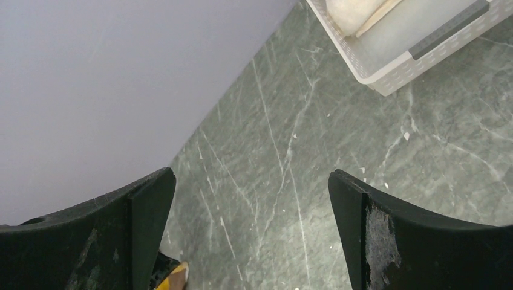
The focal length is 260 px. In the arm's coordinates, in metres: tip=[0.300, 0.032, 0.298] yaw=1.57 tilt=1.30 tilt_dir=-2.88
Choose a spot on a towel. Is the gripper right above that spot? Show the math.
Towel: at (355, 14)
Spot straight below the gripper: (405, 207)
Offset right in the image: about -0.008 m
Offset up in the image: about 0.293 m
Image right, in the arm's axes = (cos(yaw), sin(yaw)) = (cos(1.57), sin(1.57)) = (0.001, 1.000)
Image up, in the arm's axes = (-sin(yaw), cos(yaw)) = (-1.000, 0.001)
Move = offset right * image right + offset up * image up = -0.008 * (0.001, 1.000) + 0.293 * (-1.000, 0.001) = (-0.293, -0.008) m
Goal = tip + move = (0.300, 0.032) + (-0.293, -0.008) = (0.007, 0.024) m
Distance to move = sqrt((-0.293)^2 + (-0.008)^2) = 0.293 m
Lined up (within 0.02 m)? 0.293 >= 0.02, so no
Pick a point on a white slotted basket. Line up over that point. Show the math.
White slotted basket: at (391, 72)
Spot straight below the gripper: (405, 207)
Offset right in the image: about 0.032 m (measured in the arm's xy plane; from this camera angle, the point appears left of the landing spot)
Offset up in the image: about 0.156 m
Image right, in the arm's axes = (cos(yaw), sin(yaw)) = (cos(1.57), sin(1.57)) = (0.001, 1.000)
Image up, in the arm's axes = (-sin(yaw), cos(yaw)) = (-1.000, 0.001)
Move = offset right * image right + offset up * image up = 0.032 * (0.001, 1.000) + 0.156 * (-1.000, 0.001) = (-0.156, 0.032) m
Goal = tip + move = (0.300, 0.032) + (-0.156, 0.032) = (0.144, 0.064) m
Distance to move = sqrt((-0.156)^2 + 0.032^2) = 0.159 m
Lined up before moving (within 0.02 m)? 0.159 >= 0.02, so no
